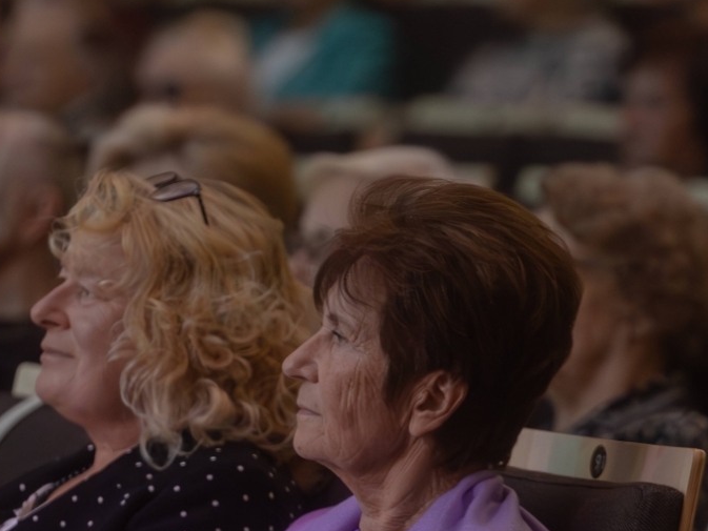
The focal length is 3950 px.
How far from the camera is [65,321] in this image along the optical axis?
439cm

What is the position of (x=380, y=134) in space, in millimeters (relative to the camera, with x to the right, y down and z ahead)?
(57, -284, 8545)

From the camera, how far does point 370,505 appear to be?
145 inches

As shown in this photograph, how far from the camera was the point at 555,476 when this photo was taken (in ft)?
11.9

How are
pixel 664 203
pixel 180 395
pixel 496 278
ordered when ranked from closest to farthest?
pixel 496 278 < pixel 180 395 < pixel 664 203

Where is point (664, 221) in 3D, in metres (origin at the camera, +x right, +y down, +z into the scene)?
(0.41, -0.06, 5.17)

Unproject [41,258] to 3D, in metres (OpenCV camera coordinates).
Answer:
(-0.51, -0.01, 6.47)

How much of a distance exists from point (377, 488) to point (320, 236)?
156 cm

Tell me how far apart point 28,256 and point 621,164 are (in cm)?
168

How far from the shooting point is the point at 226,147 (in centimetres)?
569

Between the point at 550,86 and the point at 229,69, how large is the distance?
1441 mm

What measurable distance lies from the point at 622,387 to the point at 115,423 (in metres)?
0.98

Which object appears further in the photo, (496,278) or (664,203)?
(664,203)

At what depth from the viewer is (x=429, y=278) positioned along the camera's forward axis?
3463 mm

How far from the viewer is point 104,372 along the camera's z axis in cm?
425

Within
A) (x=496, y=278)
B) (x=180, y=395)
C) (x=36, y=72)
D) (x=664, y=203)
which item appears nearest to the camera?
(x=496, y=278)

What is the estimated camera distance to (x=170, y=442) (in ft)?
13.5

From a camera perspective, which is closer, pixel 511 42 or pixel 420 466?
pixel 420 466

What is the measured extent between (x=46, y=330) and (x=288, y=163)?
1385 mm

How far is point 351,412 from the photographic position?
3.54m

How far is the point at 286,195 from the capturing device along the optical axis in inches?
224

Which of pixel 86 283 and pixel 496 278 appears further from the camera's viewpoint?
pixel 86 283

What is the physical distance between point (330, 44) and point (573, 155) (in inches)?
89.6
